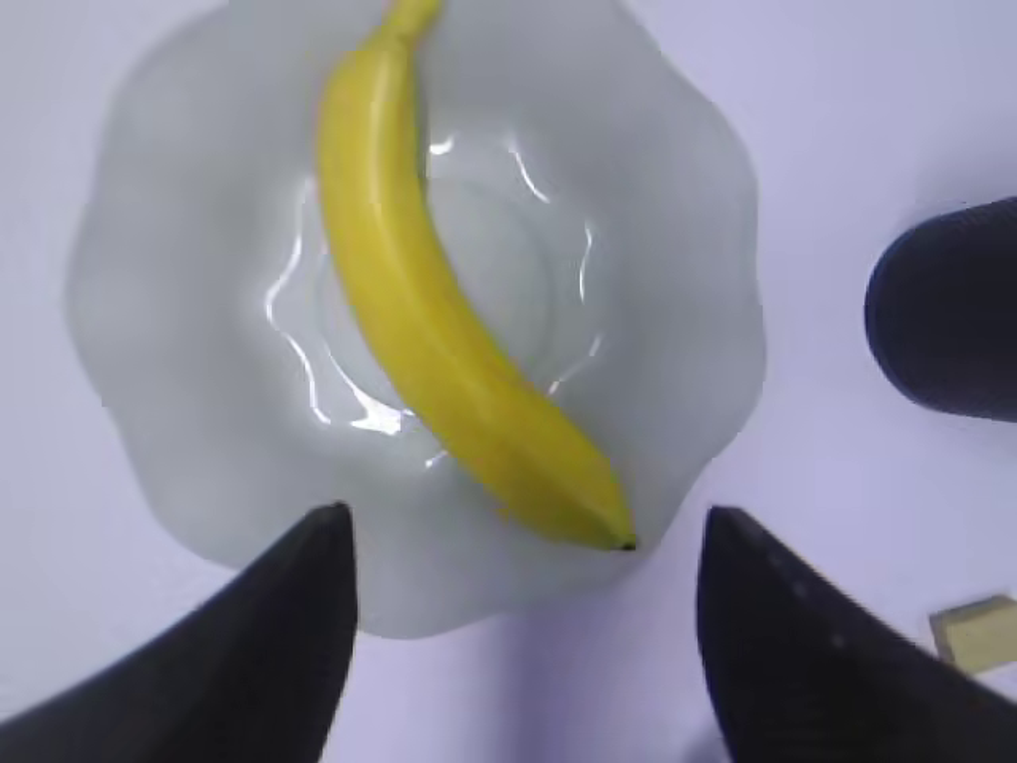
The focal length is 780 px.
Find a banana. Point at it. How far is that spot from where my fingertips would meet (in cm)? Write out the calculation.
Where the fingertips would meet: at (527, 582), depth ~ 12.0 cm
Banana: at (549, 477), depth ~ 24.8 cm
Ahead = object depth - fingertip depth = 24.8 - 12.0 = 12.8 cm
Right of the fingertips ~ 1.0 cm
Down from the fingertips ~ 0.5 cm
Straight-line distance = sqrt(ahead**2 + right**2 + down**2) = sqrt(12.8**2 + 1.0**2 + 0.5**2) = 12.8 cm
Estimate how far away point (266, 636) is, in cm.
8.3
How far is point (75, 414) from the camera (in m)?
0.280
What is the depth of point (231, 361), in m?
0.278
